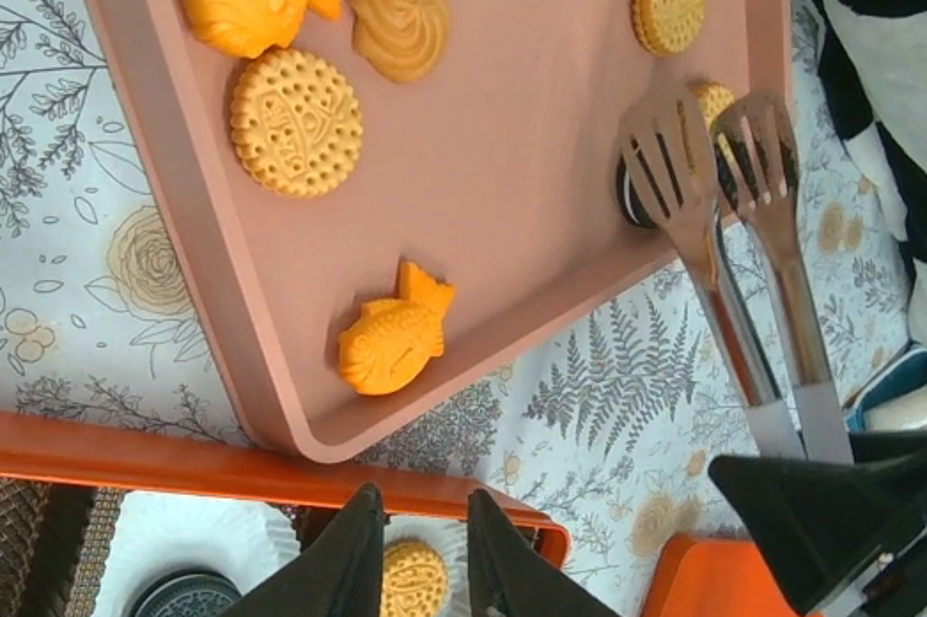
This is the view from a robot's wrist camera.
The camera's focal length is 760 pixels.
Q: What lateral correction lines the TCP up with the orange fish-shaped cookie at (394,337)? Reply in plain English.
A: I'd say 0.6 inches to the left.
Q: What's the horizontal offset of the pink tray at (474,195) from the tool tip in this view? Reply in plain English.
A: Maybe 0.7 inches to the right.
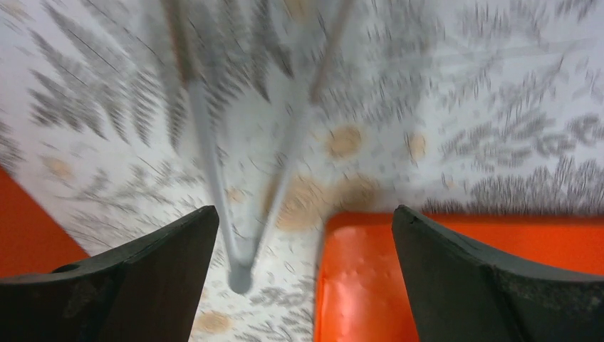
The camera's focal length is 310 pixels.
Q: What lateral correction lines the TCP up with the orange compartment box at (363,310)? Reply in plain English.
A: I'd say 1.9 inches to the right.
